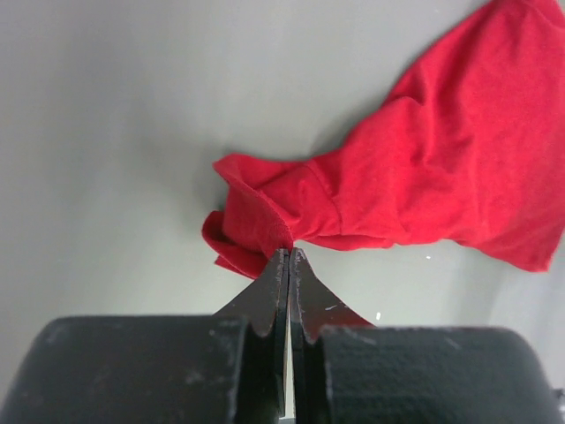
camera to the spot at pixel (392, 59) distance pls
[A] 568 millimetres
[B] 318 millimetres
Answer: [B]
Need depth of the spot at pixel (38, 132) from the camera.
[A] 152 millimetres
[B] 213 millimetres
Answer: [B]
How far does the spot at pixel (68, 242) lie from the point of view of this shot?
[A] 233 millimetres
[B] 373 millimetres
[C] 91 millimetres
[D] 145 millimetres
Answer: [A]
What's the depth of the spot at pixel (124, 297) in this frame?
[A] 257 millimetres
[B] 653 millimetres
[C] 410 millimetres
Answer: [A]
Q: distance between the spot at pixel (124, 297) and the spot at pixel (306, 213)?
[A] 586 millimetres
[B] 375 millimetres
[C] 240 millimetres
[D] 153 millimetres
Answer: [D]
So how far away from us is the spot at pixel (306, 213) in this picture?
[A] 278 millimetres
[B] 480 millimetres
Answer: [A]
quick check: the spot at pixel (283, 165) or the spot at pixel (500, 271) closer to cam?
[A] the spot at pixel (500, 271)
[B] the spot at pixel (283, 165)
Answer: [B]
